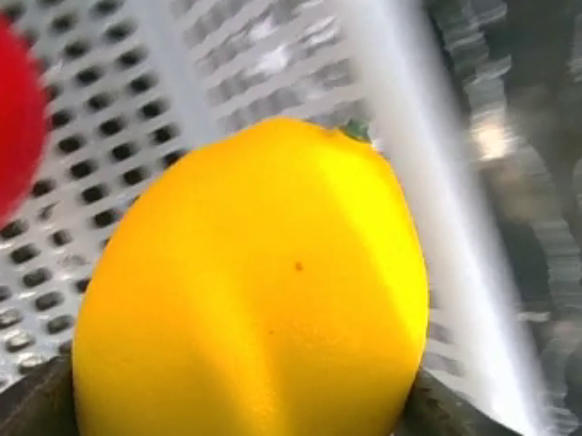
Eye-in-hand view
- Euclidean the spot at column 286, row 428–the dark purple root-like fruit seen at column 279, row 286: Not in the image
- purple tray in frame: Nope
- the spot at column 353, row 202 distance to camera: 12.5 cm
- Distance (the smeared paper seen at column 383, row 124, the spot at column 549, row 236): Not in frame
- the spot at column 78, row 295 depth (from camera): 24.5 cm
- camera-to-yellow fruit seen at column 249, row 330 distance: 11.7 cm
